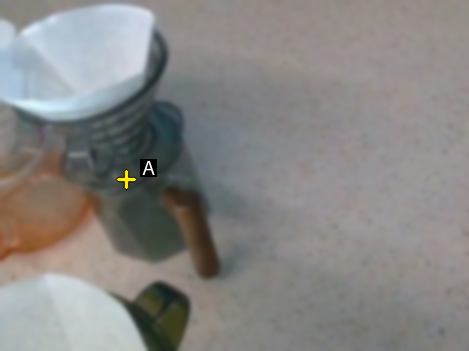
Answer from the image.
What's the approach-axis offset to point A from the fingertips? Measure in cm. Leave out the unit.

23.3

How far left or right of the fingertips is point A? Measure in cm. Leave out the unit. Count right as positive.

-7.9

